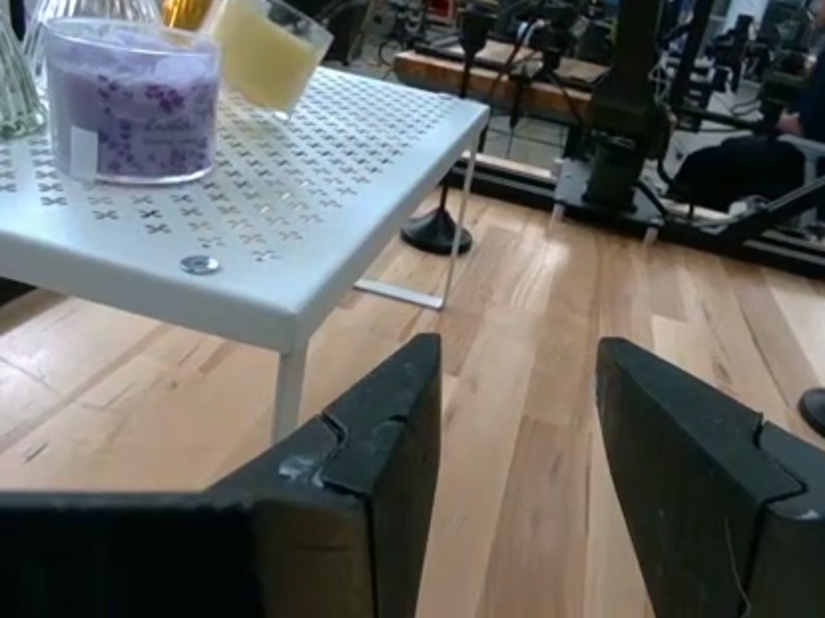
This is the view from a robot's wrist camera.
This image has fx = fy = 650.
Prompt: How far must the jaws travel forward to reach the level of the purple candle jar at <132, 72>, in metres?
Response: 0.116 m.

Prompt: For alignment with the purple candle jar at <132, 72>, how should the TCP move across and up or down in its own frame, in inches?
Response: Left: 4.7 in, up: 1.7 in.

